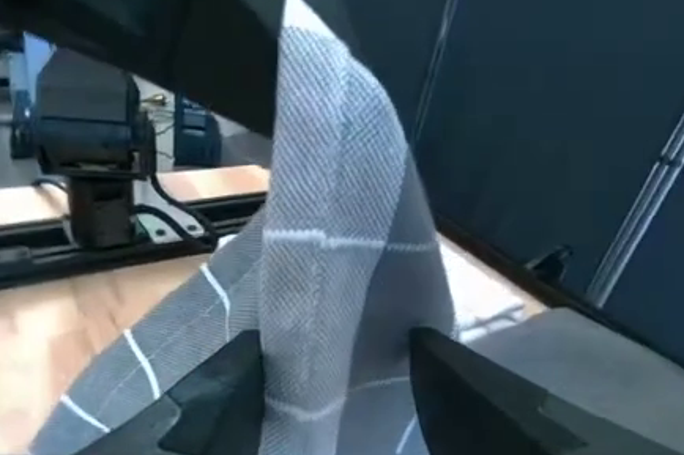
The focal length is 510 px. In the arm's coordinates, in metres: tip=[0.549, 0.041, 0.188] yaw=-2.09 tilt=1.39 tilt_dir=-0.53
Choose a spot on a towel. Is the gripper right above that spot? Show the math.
Towel: at (322, 304)
Spot straight below the gripper: (338, 360)
Offset right in the picture ≈ -0.006 m
Offset up in the picture ≈ -0.007 m (as if seen from straight overhead; perspective puts the point's pixel above the landing spot)
Picture right, in the arm's axes = (cos(yaw), sin(yaw)) = (cos(-2.09), sin(-2.09)) = (-0.496, -0.868)
Picture up, in the arm's axes = (-sin(yaw), cos(yaw)) = (0.868, -0.496)
Move = offset right × picture right + offset up × picture up = -0.006 × (-0.496, -0.868) + (-0.007) × (0.868, -0.496) = (-0.003, 0.009) m
Goal = tip + move = (0.549, 0.041) + (-0.003, 0.009) = (0.546, 0.050) m
Distance to move = √((-0.003)² + 0.009²) = 0.009 m
Lined up (within 0.02 m)? 0.009 < 0.02, so yes
